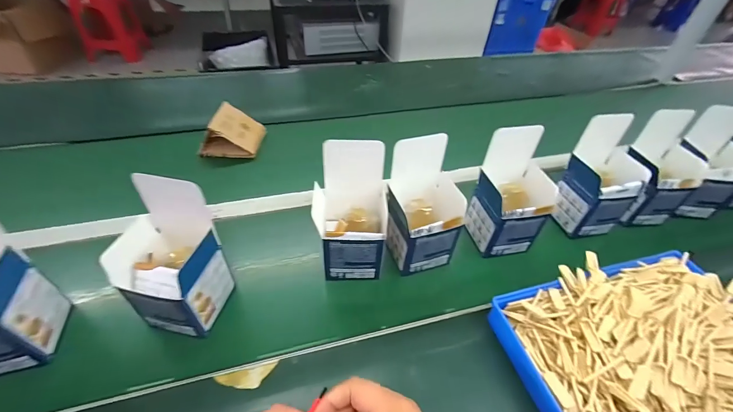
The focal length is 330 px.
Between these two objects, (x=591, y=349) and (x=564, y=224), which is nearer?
(x=591, y=349)

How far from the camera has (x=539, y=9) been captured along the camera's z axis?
1903mm

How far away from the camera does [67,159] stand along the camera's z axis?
1.096 metres

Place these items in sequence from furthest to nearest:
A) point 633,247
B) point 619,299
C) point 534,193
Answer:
point 633,247
point 534,193
point 619,299

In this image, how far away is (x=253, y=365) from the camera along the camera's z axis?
38.4 centimetres

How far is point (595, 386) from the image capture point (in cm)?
34.5

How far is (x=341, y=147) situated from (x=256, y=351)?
37.5 centimetres

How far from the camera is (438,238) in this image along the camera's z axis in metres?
0.450

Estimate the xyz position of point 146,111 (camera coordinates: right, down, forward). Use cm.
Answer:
(-64.6, -27.7, 95.9)

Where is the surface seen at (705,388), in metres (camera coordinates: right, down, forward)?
(0.350, 0.189, 0.337)

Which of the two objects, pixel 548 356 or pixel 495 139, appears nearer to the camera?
pixel 548 356

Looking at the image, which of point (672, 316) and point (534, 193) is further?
point (534, 193)

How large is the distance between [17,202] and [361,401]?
1359 millimetres

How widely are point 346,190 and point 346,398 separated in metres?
0.257

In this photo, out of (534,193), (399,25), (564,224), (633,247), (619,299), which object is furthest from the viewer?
(399,25)

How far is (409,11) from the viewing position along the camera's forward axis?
1953 mm

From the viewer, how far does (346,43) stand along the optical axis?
2.003 m

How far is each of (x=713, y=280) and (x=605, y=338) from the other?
0.689ft

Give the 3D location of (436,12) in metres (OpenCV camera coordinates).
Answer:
(0.421, -1.173, 1.976)

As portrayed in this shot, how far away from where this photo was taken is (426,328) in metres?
0.413

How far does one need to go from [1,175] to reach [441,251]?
1.288m

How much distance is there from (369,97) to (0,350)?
825mm

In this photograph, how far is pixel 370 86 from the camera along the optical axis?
942mm
